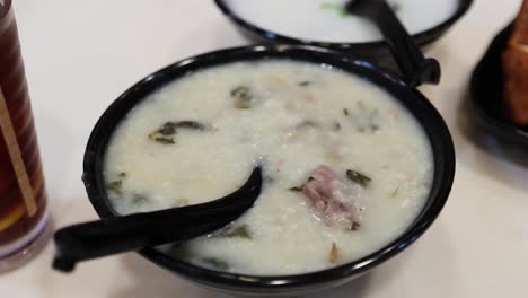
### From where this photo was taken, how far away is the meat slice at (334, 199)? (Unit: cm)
53.1 cm

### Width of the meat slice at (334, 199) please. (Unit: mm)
26 mm

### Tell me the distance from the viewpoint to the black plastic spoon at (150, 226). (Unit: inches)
18.6 in

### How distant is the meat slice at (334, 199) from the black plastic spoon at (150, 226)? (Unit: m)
0.107 m

